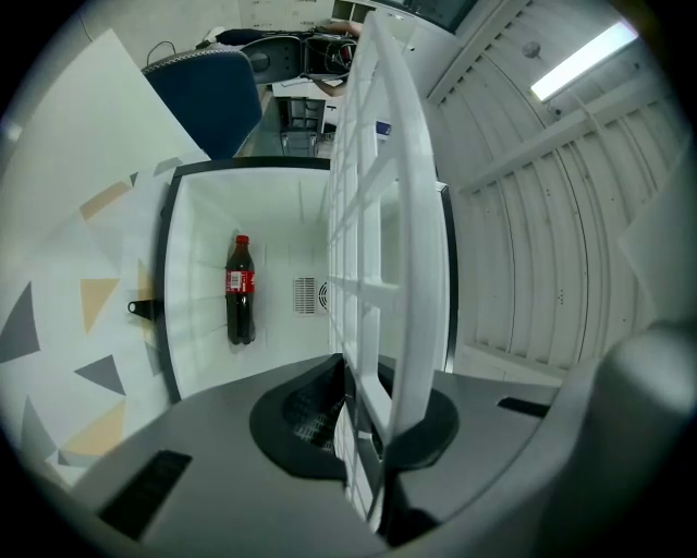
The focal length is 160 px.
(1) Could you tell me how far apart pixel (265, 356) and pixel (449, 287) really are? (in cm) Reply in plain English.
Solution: The 3D distance between pixel (265, 356) and pixel (449, 287) comes to 41.0 cm.
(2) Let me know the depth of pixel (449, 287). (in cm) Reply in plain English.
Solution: Seen from the camera, pixel (449, 287) lies at a depth of 23.0 cm.
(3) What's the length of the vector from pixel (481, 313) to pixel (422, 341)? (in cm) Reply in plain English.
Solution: Between pixel (481, 313) and pixel (422, 341), the distance is 223.0 cm.
